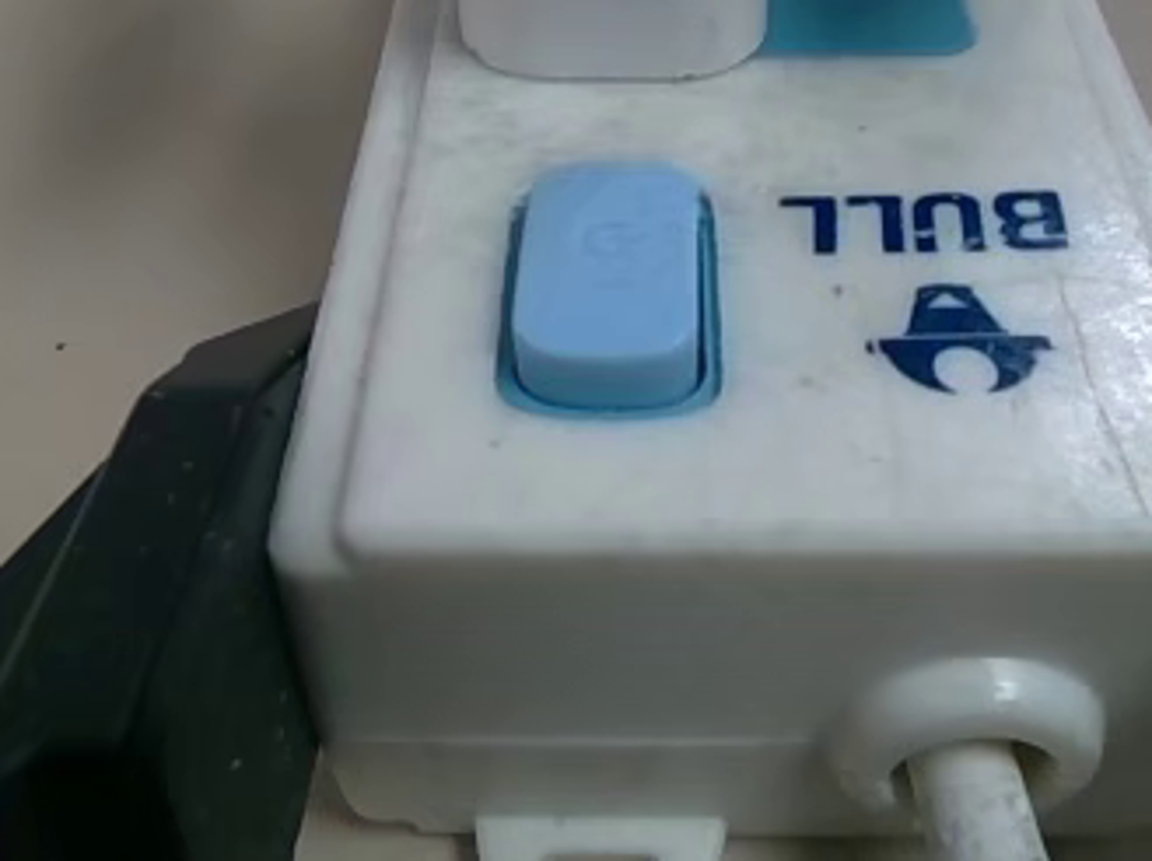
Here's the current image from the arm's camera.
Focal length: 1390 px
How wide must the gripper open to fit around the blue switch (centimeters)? ~1.2cm
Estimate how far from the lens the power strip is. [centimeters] ~7.6cm
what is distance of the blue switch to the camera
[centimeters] ~7.9cm
